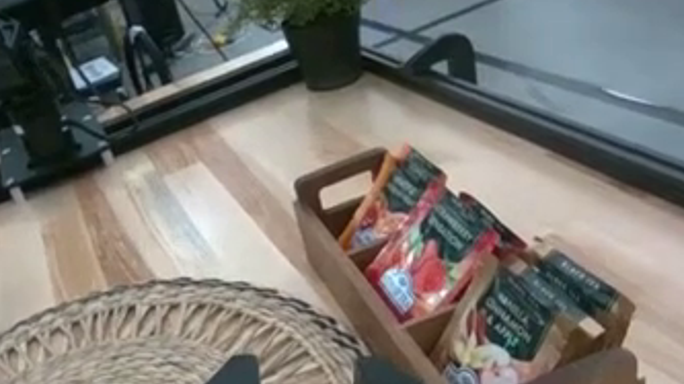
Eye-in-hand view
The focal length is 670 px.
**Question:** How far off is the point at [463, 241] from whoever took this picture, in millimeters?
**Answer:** 356 millimeters

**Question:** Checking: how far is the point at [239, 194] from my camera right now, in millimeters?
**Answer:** 596 millimeters

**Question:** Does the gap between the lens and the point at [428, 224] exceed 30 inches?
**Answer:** nope

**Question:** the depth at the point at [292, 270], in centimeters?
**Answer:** 47.8 centimeters

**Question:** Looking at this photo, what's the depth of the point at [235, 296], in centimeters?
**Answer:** 45.3 centimeters

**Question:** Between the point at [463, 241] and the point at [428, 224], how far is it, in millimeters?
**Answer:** 30 millimeters

